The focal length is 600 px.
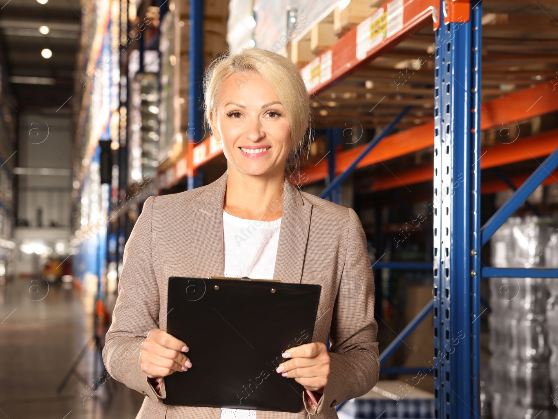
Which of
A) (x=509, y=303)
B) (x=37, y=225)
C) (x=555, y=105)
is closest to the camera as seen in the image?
(x=555, y=105)

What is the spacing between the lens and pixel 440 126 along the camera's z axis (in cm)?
200

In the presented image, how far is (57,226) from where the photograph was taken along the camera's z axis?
156ft

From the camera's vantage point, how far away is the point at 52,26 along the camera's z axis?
29.4 metres

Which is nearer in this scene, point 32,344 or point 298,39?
point 298,39

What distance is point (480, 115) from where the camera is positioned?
1.94 m

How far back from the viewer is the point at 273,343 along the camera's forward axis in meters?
1.33

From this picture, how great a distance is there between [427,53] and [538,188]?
16.7ft

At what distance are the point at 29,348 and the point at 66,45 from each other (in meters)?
28.5

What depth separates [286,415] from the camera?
4.95 ft

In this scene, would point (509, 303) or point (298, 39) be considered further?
point (509, 303)

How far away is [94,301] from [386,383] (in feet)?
43.7

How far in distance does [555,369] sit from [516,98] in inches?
68.2

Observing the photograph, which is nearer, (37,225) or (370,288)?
(370,288)

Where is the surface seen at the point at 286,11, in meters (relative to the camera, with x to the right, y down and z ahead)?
(0.04, -1.12, 3.41)

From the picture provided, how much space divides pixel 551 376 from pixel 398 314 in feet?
12.3

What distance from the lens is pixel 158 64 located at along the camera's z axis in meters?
9.17

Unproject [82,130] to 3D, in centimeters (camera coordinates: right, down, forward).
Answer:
(-996, -402, 3048)

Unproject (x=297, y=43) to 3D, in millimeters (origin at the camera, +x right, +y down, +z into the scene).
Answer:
(100, -905, 3297)

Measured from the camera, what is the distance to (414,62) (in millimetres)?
2943

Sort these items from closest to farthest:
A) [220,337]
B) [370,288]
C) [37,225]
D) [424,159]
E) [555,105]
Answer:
[220,337], [370,288], [555,105], [424,159], [37,225]

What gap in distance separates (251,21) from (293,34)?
41.7 inches

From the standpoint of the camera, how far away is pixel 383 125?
197 inches
